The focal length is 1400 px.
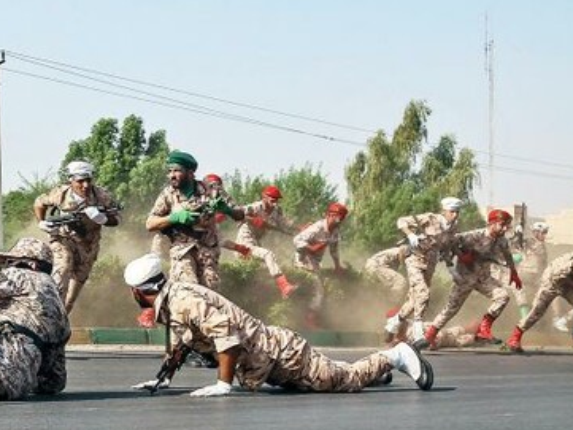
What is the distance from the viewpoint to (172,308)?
8870mm

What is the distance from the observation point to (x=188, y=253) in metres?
12.6

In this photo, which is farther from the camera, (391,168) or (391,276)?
(391,168)

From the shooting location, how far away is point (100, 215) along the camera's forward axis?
43.7 feet

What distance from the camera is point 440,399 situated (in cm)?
965

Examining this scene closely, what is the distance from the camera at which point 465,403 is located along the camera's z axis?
9355mm

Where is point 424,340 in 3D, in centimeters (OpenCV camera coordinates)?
(163, 148, 1668)

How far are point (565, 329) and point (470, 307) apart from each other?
1725 mm

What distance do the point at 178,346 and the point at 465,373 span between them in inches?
181

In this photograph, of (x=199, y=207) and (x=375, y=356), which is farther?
(x=199, y=207)

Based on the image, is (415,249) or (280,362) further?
(415,249)

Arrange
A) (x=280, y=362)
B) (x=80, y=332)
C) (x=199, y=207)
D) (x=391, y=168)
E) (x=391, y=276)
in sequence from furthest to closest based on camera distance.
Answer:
1. (x=391, y=168)
2. (x=391, y=276)
3. (x=80, y=332)
4. (x=199, y=207)
5. (x=280, y=362)

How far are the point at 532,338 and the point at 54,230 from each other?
11.1 m

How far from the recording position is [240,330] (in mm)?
8880

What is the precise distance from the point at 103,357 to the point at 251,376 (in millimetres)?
4834

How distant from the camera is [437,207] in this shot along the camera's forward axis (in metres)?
59.0

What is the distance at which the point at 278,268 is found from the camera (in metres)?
18.6

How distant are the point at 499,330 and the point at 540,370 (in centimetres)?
955

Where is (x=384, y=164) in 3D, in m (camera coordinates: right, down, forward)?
(4.35, -2.25, 62.31)

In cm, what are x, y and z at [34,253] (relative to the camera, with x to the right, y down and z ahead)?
(-156, 24, 866)

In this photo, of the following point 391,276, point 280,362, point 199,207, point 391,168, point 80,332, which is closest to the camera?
point 280,362

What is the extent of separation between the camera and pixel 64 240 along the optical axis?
44.6ft

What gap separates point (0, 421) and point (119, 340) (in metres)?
9.72
